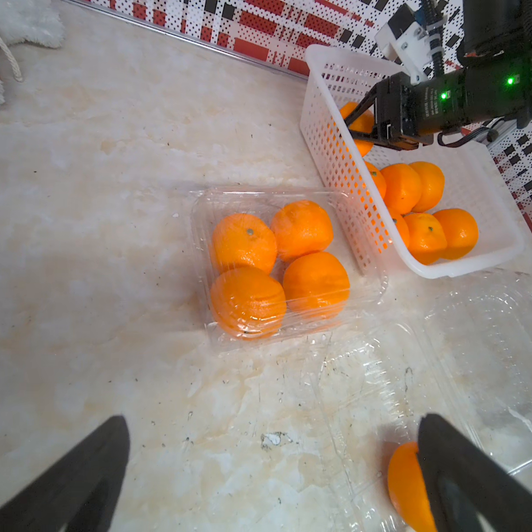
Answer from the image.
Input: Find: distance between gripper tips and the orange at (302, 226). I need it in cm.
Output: 25.3 centimeters
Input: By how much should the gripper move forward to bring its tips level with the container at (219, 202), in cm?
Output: 30.8 centimeters
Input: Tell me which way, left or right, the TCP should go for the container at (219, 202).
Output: left
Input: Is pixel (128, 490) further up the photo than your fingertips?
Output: no
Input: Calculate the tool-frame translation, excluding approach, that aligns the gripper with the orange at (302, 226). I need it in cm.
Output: right 3.3 centimeters / down 2.8 centimeters
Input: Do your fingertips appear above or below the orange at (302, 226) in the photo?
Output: below
